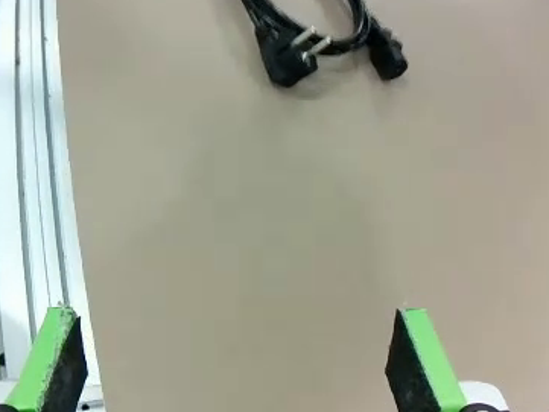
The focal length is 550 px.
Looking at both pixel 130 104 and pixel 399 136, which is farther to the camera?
pixel 399 136

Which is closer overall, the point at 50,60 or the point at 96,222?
the point at 96,222

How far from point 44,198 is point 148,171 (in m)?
0.182

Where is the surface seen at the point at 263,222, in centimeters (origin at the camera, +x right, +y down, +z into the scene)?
(-0.6, 1.0, 33.7)

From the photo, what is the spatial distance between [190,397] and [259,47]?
0.262 metres

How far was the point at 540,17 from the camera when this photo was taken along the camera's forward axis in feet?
1.811

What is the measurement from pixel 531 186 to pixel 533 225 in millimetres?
37

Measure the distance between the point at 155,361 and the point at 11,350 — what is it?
18.8 centimetres

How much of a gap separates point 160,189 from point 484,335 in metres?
0.227

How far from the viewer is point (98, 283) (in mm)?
292

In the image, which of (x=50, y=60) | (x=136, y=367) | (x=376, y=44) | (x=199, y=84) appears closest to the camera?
(x=136, y=367)

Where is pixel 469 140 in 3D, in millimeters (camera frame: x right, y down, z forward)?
(155, -50, 416)

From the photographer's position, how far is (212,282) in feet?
1.015

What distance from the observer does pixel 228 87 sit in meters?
0.384

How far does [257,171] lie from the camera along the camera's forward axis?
0.354 metres

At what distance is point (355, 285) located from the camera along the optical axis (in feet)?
1.085

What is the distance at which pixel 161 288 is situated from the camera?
300mm

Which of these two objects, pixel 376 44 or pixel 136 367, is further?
pixel 376 44

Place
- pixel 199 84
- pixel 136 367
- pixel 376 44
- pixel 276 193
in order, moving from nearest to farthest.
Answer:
pixel 136 367, pixel 276 193, pixel 199 84, pixel 376 44

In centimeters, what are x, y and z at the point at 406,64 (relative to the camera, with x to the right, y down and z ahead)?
(10.4, -10.8, 40.9)

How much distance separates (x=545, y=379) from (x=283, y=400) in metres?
0.184

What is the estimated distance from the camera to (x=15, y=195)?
458mm

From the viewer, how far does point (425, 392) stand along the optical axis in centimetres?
11.2
